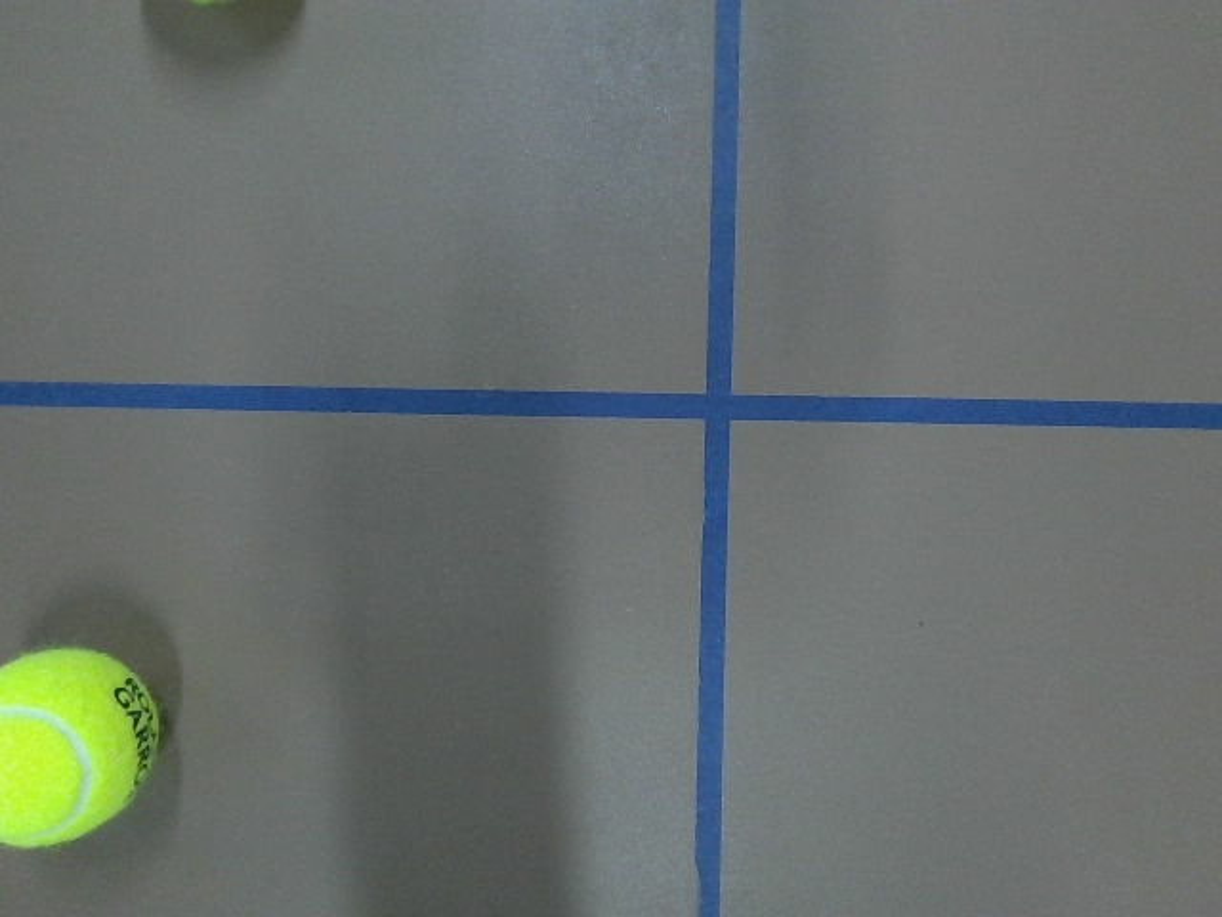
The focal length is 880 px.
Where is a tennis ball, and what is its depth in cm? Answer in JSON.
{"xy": [79, 715], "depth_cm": 30.8}
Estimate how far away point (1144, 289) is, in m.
0.355
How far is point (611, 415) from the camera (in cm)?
35.8
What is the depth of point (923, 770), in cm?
35.4
